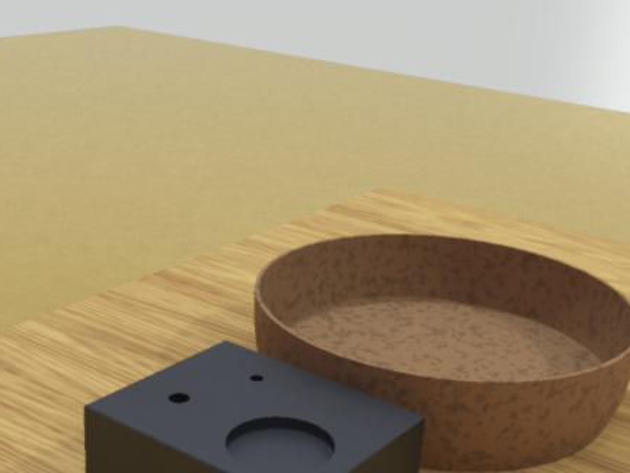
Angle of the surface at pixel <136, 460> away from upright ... 0 degrees
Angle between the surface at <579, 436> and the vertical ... 16 degrees
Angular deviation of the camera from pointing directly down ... 71 degrees
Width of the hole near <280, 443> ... 3 cm
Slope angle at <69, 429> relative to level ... 0 degrees
